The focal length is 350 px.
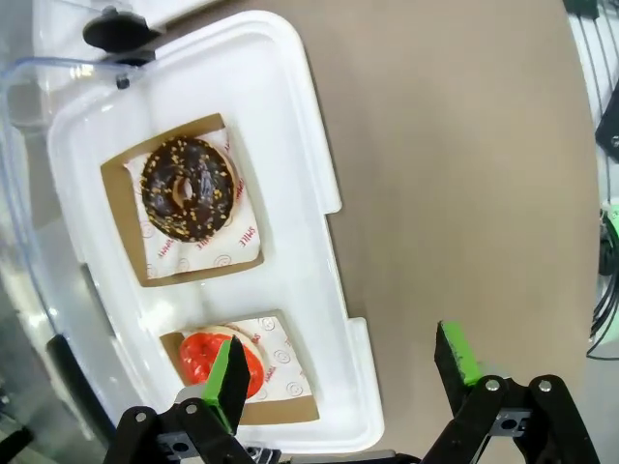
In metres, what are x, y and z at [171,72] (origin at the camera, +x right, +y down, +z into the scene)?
(-0.125, -0.149, 0.279)

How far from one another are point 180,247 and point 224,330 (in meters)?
0.091

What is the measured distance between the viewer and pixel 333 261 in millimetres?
299

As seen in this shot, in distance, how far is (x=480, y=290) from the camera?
0.301m

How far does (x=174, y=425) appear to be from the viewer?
91mm

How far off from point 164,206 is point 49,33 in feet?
0.972

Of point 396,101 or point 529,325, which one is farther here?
point 529,325

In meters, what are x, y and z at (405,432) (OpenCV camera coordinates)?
(0.115, 0.233, 0.363)

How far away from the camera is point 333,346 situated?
1.102 feet

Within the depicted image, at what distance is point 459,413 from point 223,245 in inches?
10.51

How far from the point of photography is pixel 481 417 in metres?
0.077

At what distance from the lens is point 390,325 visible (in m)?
0.325

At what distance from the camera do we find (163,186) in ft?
0.943

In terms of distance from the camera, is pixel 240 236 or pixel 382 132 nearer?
pixel 382 132

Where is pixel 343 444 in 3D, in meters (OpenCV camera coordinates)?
(0.040, 0.238, 0.354)

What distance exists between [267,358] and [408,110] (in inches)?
10.88

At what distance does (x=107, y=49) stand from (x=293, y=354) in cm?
34.9

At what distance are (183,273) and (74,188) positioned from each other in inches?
6.72

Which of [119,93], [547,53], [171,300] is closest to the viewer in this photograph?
[547,53]

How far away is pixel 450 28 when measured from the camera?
0.241 meters

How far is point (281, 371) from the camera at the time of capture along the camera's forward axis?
0.353 meters

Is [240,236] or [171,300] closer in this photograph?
[240,236]

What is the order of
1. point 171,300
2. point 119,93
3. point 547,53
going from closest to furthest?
point 547,53 → point 119,93 → point 171,300
